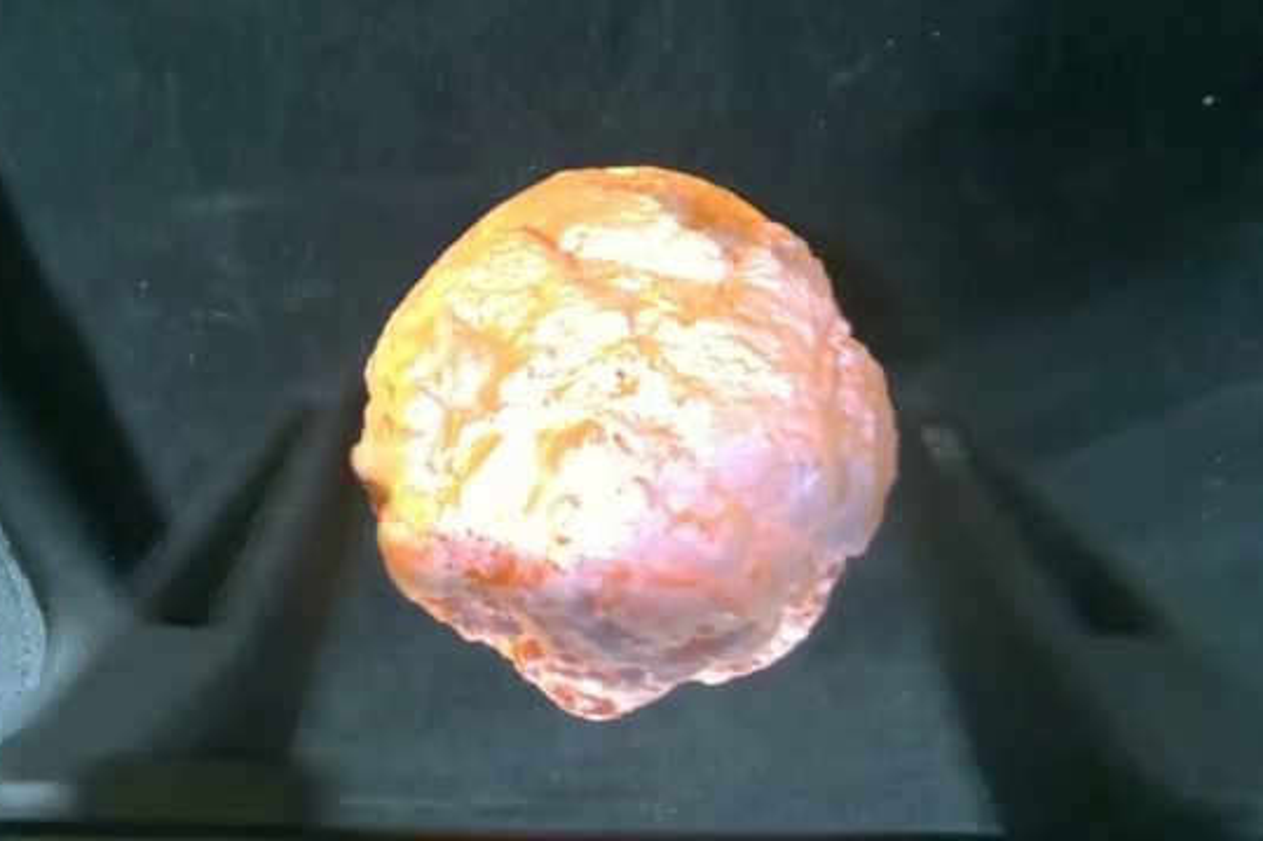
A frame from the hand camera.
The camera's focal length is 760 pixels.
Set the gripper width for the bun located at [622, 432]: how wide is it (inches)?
2.7 in
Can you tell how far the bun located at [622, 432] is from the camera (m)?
0.086 m
